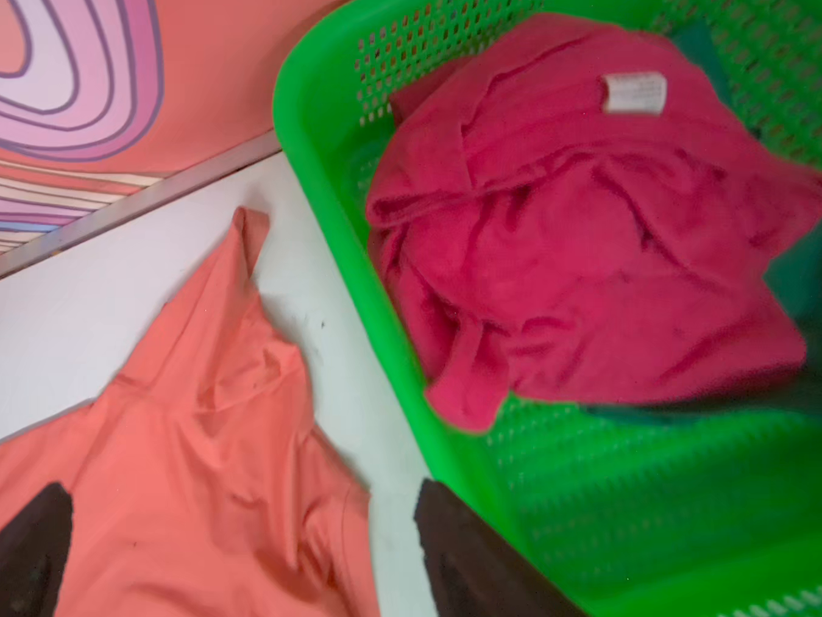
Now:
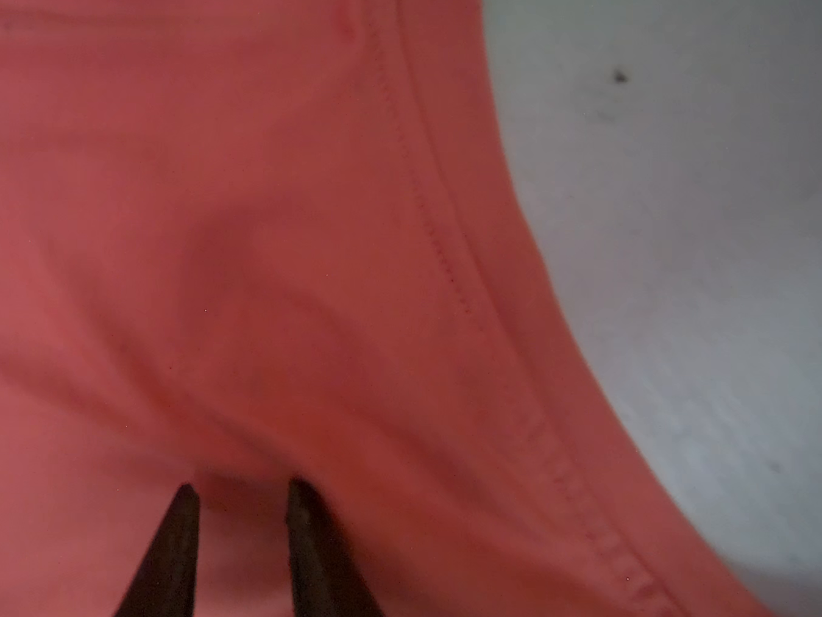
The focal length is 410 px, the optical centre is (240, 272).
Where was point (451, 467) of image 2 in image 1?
out of view
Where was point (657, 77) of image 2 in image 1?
out of view
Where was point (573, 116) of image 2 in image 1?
out of view
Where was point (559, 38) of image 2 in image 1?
out of view
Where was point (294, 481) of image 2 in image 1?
moved
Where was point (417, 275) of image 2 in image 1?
out of view
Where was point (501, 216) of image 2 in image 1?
out of view
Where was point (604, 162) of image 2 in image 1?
out of view
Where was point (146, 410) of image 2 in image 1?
out of view
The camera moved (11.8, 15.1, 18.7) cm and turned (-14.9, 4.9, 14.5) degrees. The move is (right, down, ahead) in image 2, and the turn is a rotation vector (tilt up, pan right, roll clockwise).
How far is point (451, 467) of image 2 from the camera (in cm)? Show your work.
In image 1: out of view, so can't triangulate
Depth ≈ 8.7 cm
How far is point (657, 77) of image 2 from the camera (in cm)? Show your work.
In image 1: out of view, so can't triangulate
Depth ≈ 8.0 cm
